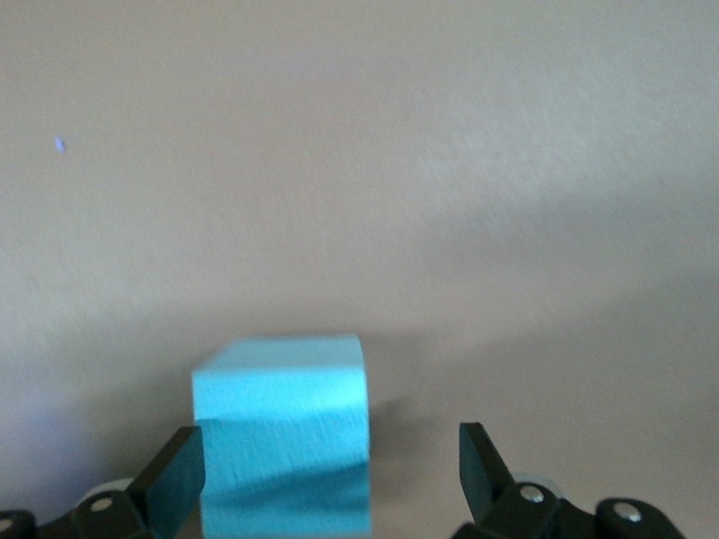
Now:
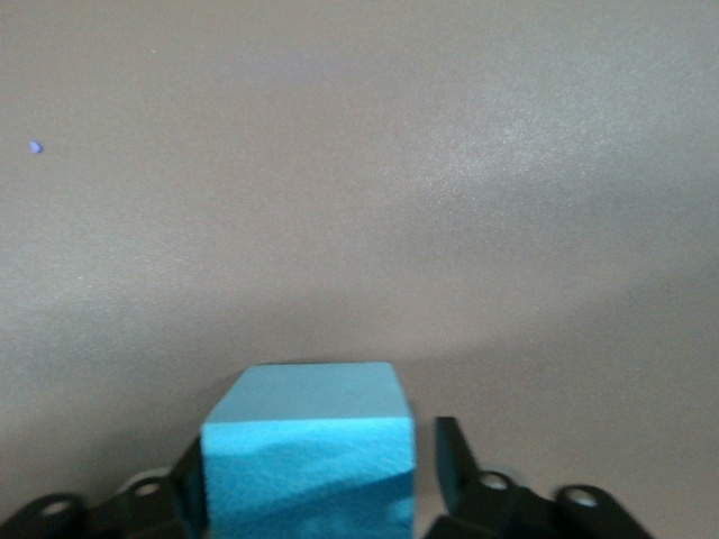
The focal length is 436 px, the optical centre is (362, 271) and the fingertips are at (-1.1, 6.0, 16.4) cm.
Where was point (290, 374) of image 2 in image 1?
[274, 347]
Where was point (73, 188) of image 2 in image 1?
[91, 182]
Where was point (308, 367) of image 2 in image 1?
[291, 341]
